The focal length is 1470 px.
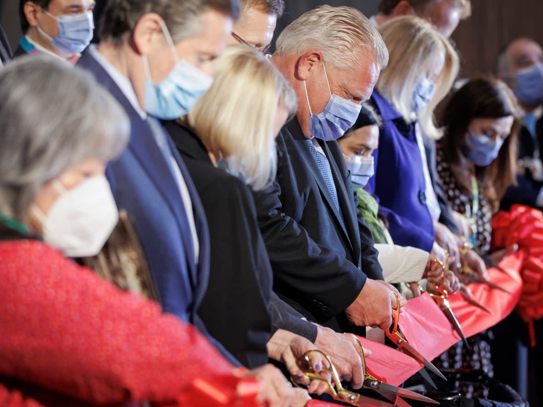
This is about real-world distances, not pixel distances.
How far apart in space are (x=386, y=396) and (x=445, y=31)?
3738mm

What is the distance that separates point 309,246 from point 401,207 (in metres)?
2.03

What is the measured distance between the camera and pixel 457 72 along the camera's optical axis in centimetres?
662

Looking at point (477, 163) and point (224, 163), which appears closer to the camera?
point (224, 163)

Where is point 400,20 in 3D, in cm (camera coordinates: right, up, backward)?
(54, 77, -617)

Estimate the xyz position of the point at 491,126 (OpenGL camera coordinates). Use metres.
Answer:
(1.07, 0.37, -7.14)

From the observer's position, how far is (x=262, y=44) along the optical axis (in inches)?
182

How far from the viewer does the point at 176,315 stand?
2816 mm

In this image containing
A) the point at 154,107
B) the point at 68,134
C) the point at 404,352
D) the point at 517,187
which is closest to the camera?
the point at 68,134

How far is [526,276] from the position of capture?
275 inches

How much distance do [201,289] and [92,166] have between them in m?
0.58

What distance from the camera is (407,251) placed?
210 inches

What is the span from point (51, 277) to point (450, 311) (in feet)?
9.61

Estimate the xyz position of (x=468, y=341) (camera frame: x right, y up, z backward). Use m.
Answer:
(0.91, -0.64, -6.77)

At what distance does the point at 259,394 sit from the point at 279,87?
1.03 metres

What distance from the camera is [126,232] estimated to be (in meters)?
2.58

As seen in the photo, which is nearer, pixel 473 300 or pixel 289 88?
pixel 289 88

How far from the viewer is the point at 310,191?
4258 millimetres

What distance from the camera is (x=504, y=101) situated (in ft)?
23.6

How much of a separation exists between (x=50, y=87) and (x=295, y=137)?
208 cm

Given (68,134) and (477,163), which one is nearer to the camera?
(68,134)

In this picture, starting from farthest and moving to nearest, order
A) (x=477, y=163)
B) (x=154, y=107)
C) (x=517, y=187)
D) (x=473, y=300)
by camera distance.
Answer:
(x=517, y=187) > (x=477, y=163) > (x=473, y=300) > (x=154, y=107)

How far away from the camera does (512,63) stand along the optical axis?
473 inches
